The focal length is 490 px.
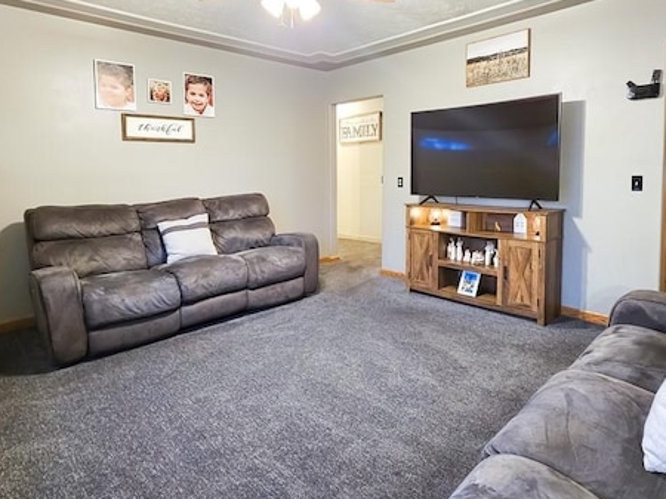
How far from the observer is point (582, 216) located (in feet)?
13.0

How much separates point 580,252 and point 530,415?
2995 mm

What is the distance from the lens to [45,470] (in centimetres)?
212

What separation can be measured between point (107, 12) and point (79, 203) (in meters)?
1.62

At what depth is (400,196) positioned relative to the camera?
18.1ft

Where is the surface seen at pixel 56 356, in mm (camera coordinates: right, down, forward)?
(-1757, 687, 3222)

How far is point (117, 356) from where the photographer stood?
3461 millimetres

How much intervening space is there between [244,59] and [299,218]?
6.24ft

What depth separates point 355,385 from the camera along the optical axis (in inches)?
113

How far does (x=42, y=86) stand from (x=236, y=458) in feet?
12.0

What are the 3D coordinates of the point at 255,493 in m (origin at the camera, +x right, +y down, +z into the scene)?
(-0.30, 0.96, 1.91)

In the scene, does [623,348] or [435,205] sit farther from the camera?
[435,205]

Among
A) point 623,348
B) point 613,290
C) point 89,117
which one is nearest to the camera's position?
point 623,348

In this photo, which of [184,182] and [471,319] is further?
[184,182]

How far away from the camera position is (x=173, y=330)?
377 centimetres

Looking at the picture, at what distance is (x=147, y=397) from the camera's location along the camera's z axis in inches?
110

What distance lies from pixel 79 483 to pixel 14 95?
3375 mm

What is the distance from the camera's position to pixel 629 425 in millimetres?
1309

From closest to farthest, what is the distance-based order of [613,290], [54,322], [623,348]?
[623,348] < [54,322] < [613,290]

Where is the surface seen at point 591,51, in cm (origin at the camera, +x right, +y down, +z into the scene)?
(204, -156, 384)

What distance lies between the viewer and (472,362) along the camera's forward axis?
10.4ft

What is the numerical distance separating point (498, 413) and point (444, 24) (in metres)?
3.50
